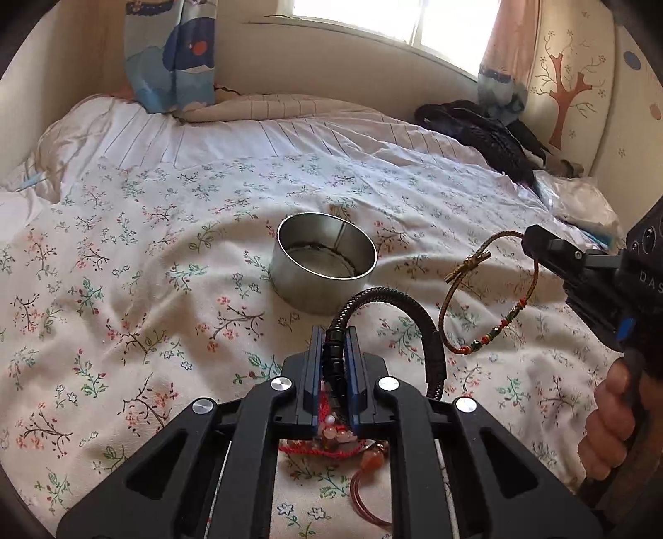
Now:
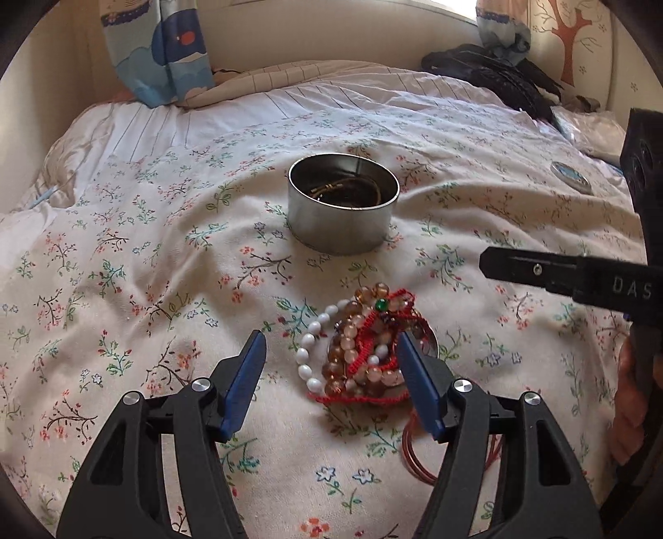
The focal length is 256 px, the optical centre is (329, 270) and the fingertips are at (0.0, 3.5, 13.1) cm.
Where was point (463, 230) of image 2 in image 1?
[425, 302]
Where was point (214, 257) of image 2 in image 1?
[192, 303]
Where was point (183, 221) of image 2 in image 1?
[165, 255]
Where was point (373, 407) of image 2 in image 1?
[327, 458]
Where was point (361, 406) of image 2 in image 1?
[317, 457]
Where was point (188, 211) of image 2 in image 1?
[171, 246]
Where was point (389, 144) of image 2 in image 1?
[370, 207]
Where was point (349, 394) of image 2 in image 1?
[308, 446]
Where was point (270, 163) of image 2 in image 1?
[254, 210]
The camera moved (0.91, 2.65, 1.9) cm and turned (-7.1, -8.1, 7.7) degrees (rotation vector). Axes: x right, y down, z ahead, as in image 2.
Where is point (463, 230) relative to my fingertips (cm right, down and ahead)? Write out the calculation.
Match in image 1: (425, 302)
Lens distortion: too large to triangulate
Depth by eye ~ 23.2 cm
Right of the camera ~ 13.5 cm
Down from the camera ~ -4.0 cm
Offset = (right, down, depth) - fingertips = (13.5, -4.0, 23.2) - (0.0, 3.5, 13.1) = (13.5, -7.5, 10.1) cm
Between the fingers? no
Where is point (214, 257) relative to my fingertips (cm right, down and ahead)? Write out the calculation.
Match in image 1: (192, 303)
Lens distortion: too large to triangulate
Depth by eye ~ 19.2 cm
Right of the camera ~ -9.3 cm
Down from the camera ~ -1.1 cm
Offset = (right, down, depth) - fingertips = (-9.3, -1.1, 19.2) - (0.0, 3.5, 13.1) = (-9.3, -4.6, 6.1) cm
Between the fingers? no
